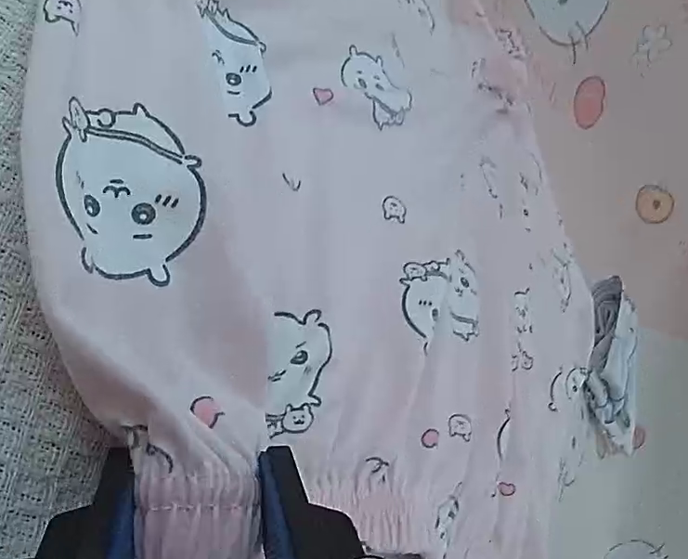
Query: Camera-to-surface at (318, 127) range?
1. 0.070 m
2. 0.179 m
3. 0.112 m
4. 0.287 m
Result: 2
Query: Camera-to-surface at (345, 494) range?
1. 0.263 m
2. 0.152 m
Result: 2
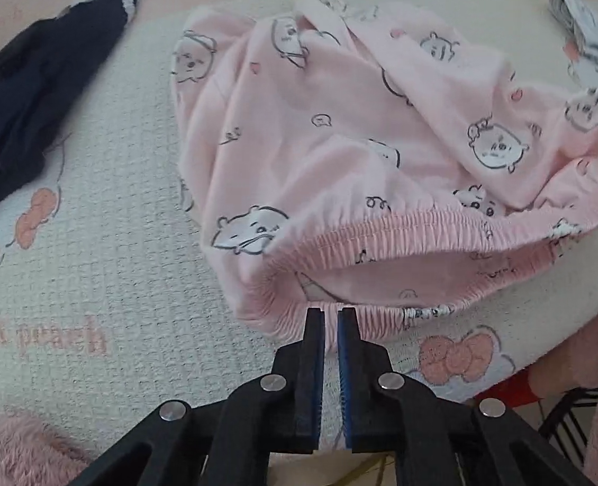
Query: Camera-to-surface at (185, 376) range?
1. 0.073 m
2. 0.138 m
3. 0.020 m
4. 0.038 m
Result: 2
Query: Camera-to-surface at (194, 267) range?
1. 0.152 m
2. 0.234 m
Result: 1
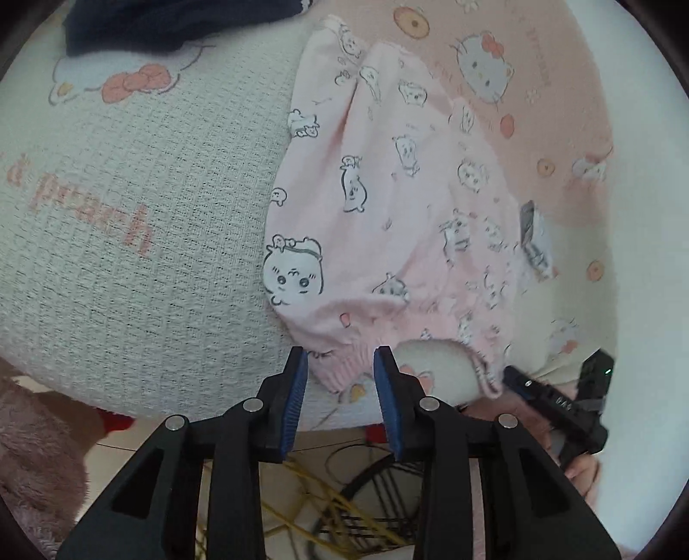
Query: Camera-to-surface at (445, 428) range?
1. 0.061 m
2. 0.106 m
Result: 1
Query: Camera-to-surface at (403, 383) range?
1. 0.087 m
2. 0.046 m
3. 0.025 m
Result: 1
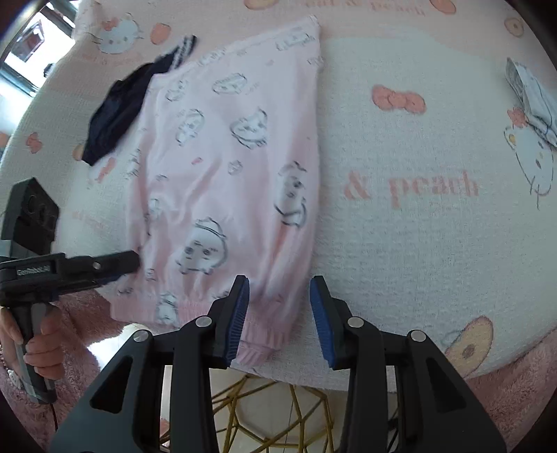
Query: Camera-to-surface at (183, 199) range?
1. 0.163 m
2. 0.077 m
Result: 1
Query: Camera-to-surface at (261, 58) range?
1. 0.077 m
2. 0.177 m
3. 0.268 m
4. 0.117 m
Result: 2
